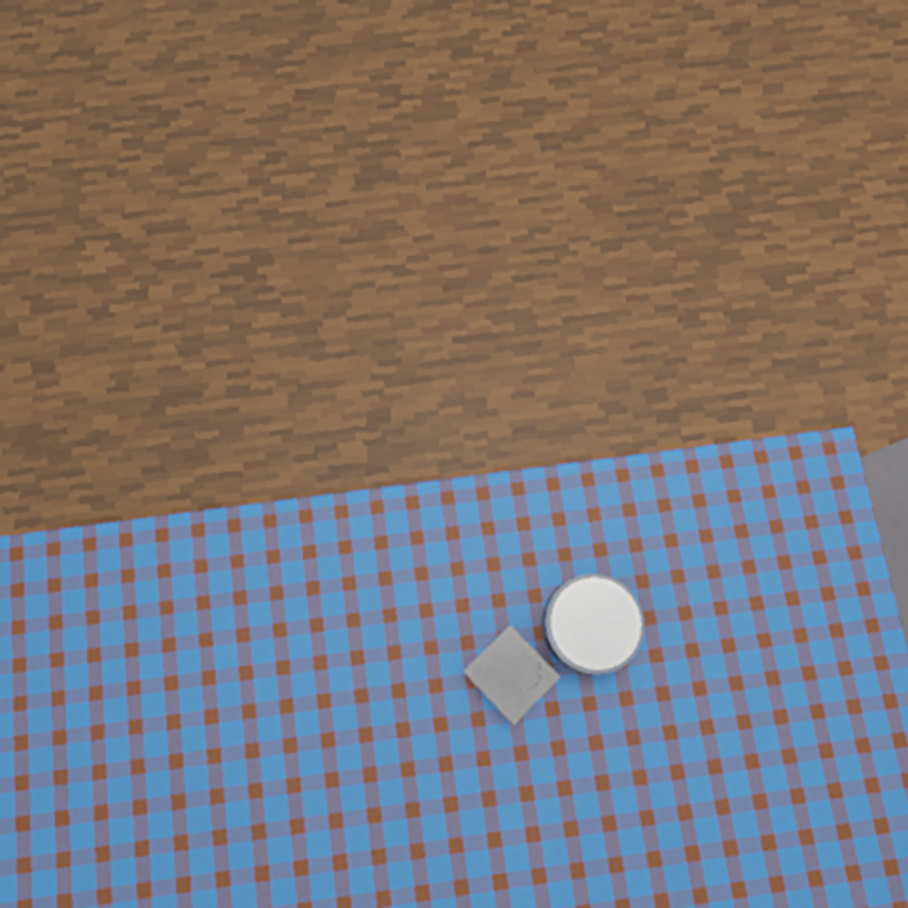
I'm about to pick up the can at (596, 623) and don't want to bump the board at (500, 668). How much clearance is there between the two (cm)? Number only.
1.0
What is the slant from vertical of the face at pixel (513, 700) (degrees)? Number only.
89
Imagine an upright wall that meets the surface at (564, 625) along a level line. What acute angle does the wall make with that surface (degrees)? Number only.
90
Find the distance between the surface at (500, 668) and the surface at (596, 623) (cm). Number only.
9.3
